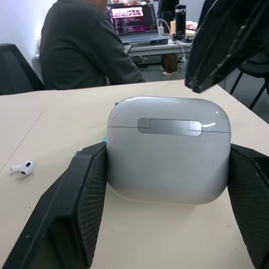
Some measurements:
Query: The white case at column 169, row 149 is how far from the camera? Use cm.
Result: 8.6cm
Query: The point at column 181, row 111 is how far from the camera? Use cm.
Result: 8.8cm
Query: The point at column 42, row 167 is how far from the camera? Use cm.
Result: 30.6cm
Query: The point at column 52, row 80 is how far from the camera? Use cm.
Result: 87.9cm
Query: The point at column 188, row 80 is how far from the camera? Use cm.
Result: 11.5cm
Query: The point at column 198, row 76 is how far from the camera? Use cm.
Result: 10.8cm
